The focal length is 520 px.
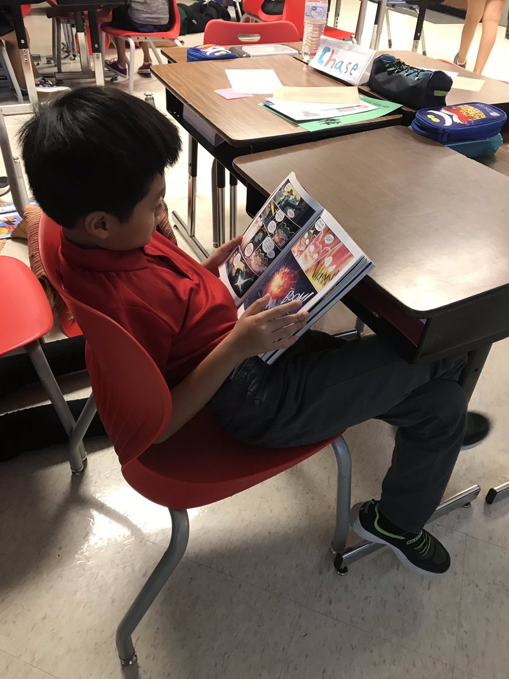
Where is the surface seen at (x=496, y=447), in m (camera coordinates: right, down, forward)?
(0.71, 0.32, 1.53)

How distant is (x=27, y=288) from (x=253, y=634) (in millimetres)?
956

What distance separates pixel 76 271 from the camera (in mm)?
744

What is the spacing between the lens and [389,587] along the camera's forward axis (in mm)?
1193

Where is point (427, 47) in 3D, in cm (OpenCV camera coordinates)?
(182, -307, 548)

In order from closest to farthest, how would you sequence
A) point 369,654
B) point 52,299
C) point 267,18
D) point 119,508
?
point 369,654
point 119,508
point 52,299
point 267,18

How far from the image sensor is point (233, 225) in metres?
2.21

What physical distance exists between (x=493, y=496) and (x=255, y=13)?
3.92m

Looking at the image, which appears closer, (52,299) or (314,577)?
(314,577)

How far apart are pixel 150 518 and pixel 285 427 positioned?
0.57 metres

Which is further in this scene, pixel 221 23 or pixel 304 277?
pixel 221 23

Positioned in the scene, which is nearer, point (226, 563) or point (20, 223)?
point (226, 563)

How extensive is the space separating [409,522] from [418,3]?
3.60m

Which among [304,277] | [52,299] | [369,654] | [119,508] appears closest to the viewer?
[304,277]

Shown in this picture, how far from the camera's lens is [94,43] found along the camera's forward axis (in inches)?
136

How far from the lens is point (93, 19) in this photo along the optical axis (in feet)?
11.2

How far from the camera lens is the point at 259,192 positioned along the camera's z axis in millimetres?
1159

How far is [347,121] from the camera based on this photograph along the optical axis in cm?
136

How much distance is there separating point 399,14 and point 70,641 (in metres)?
7.82

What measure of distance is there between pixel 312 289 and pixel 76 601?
0.88 metres

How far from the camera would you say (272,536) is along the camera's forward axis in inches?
50.4

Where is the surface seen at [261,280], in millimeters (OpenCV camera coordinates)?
(13, -109, 957)

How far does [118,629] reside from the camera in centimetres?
101
